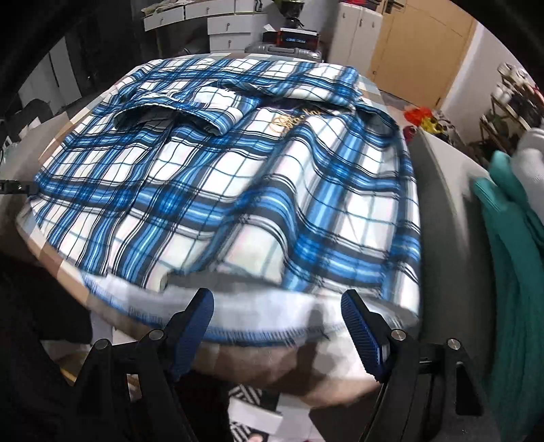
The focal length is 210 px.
what's the real distance pixel x=172, y=168 to pixel x=383, y=365 About 24.3 cm, straight-line.
Would you say pixel x=194, y=186 is behind pixel x=197, y=366, depth-wise, from the camera's view? Yes
Which is further off, pixel x=355, y=371 or pixel x=301, y=84? Pixel x=301, y=84 is the farther one.
Length of the straight line joining pixel x=295, y=75 and pixel x=301, y=84? approx 4.1 cm
Looking at this photo, what's the depth of pixel x=172, y=168? It's 20.1 cm away.
Compute the depth of pixel x=295, y=75 in camera coordinates. Around 28.1 cm.
